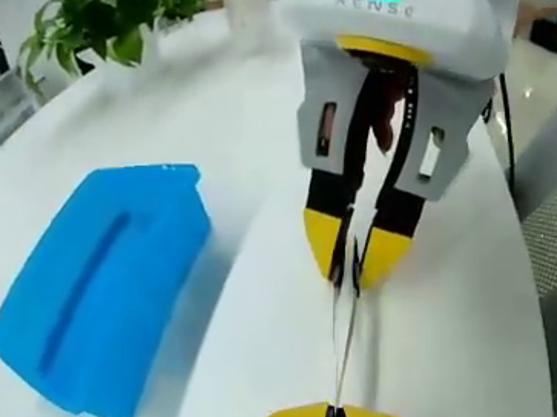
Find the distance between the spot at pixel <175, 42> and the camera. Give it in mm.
Around 873 millimetres
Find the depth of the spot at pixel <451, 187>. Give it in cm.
Around 23.1 centimetres
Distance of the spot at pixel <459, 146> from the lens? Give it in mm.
Around 123 millimetres
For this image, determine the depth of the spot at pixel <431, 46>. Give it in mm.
Around 64 millimetres
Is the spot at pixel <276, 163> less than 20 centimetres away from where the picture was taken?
No
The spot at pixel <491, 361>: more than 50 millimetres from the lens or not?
Yes
